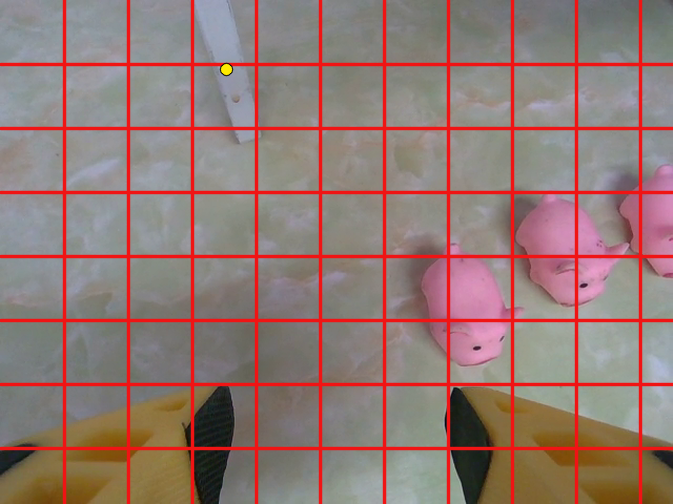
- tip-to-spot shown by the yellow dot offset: left by 45 mm, up by 57 mm, forward by 102 mm
